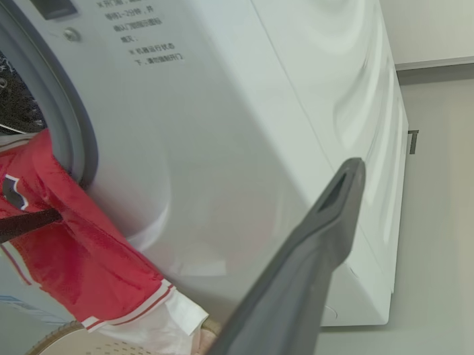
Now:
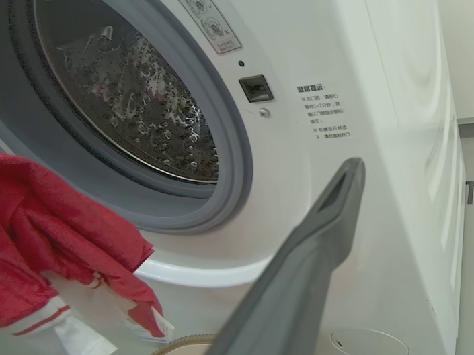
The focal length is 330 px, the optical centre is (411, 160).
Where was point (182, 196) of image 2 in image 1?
hidden
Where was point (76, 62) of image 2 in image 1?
out of view
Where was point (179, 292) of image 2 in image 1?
hidden
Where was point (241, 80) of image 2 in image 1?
out of view
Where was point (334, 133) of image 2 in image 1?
[159, 55]
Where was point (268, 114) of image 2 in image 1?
[77, 36]
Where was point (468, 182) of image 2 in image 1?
[411, 132]
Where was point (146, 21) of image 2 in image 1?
out of view
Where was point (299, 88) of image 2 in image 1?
out of view
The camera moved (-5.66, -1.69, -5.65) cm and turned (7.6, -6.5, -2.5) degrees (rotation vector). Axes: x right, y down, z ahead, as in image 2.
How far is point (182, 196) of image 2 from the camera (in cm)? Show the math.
In image 1: hidden, so can't triangulate
Depth by eye ≈ 42.9 cm
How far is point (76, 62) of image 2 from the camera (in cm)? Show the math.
In image 1: out of view, so can't triangulate
Depth by eye ≈ 40.1 cm
